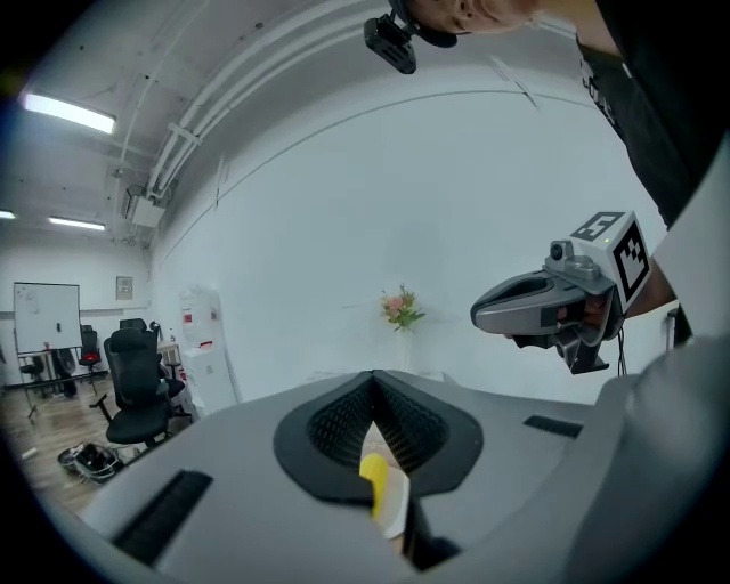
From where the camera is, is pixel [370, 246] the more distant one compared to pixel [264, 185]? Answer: No.
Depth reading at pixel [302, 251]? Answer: 0.838 m, roughly.
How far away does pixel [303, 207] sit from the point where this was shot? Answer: Close to 0.827 m.
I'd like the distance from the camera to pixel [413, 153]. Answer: 0.648 m from the camera.
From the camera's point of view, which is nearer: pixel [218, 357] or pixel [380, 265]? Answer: The nearer one is pixel [380, 265].
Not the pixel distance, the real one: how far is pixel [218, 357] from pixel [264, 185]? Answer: Close to 1.373 m.
